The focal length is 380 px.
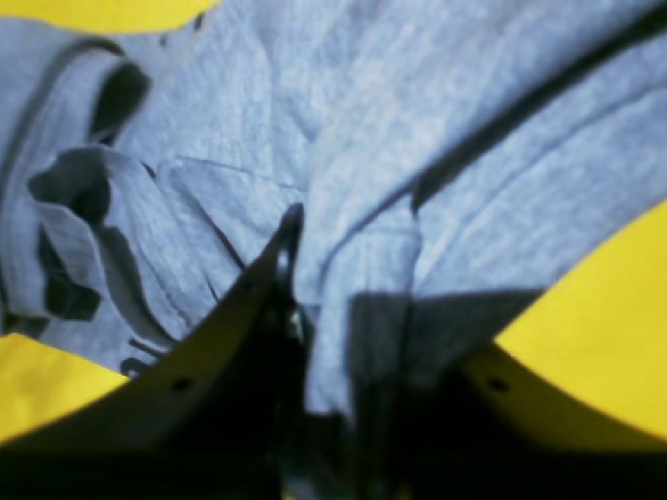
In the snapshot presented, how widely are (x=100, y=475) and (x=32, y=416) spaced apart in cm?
24.8

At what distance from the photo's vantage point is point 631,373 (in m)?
0.207

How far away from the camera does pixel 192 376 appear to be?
0.060m

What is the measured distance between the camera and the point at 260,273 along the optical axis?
91 millimetres

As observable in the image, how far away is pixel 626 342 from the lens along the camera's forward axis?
8.38 inches

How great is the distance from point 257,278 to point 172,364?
30mm

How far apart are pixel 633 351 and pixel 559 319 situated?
0.155 feet

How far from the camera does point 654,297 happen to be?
214mm

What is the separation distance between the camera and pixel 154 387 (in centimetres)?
5.8

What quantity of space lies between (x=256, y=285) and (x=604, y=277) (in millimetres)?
215

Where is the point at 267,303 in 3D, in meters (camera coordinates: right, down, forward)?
(-0.014, 0.011, 0.081)

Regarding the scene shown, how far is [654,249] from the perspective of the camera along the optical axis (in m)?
0.211

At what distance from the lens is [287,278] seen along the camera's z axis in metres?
0.091

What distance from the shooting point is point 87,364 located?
0.217 meters

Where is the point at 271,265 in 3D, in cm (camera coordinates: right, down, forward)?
(-1.5, 0.4, 9.3)

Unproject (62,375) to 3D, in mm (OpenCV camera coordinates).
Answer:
(-156, 72, 218)

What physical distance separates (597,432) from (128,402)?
0.214ft
